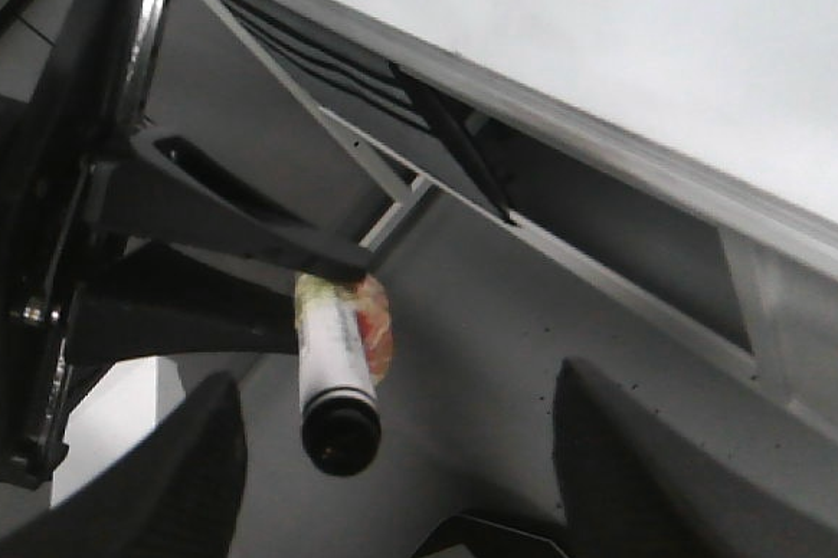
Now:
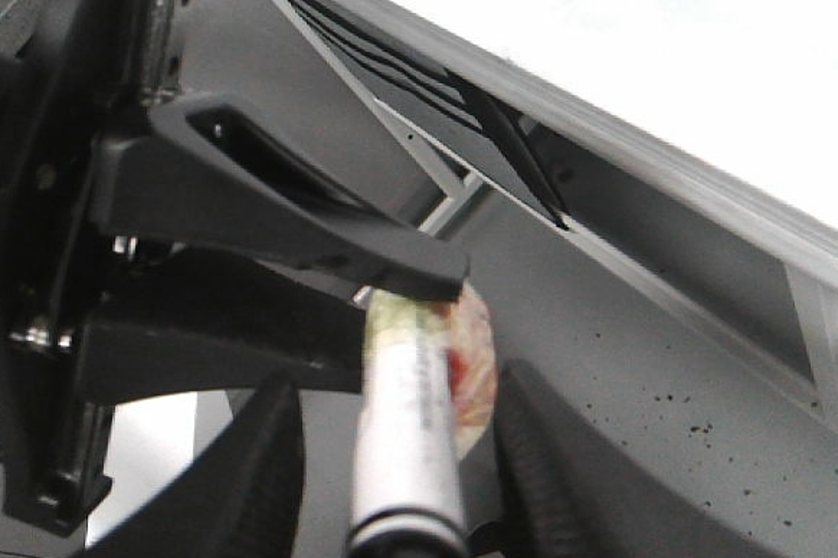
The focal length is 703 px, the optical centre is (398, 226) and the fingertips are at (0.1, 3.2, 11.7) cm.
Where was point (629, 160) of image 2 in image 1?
[576, 141]
